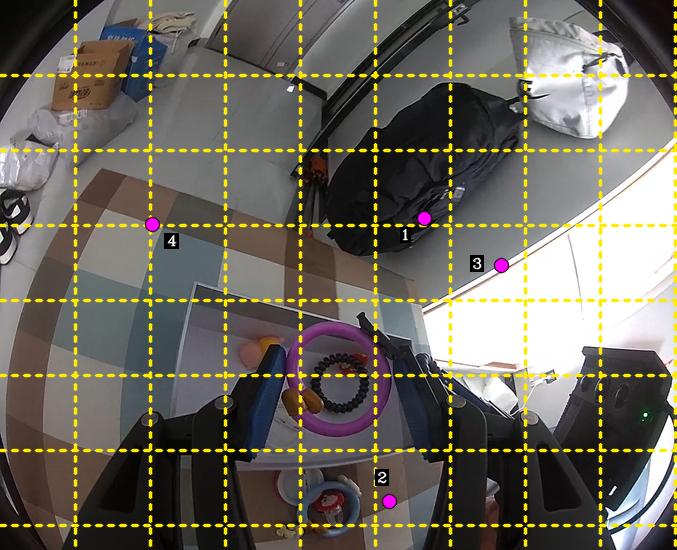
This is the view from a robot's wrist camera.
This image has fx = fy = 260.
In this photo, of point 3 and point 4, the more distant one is point 3.
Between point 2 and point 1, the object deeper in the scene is point 1.
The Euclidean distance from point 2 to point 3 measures 38 centimeters.
